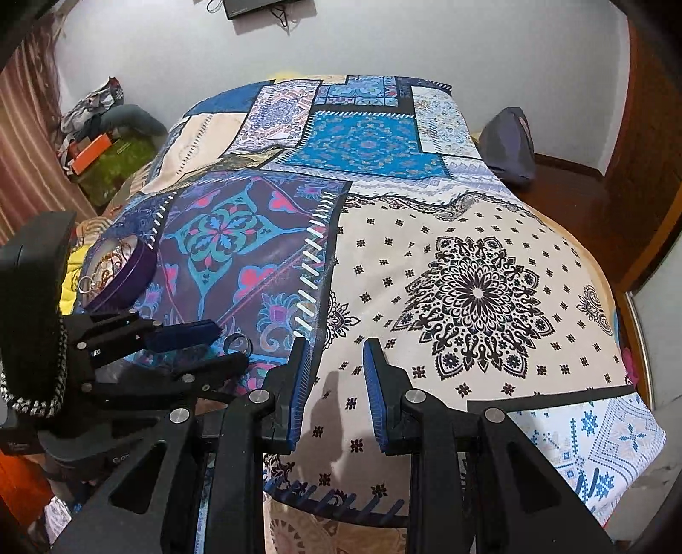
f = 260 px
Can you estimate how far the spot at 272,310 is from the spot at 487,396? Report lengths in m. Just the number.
0.152
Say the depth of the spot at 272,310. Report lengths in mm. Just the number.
190
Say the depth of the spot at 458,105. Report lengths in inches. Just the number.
41.0
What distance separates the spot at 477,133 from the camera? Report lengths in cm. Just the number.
113.0
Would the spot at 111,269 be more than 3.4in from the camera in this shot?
yes
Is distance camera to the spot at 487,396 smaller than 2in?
no
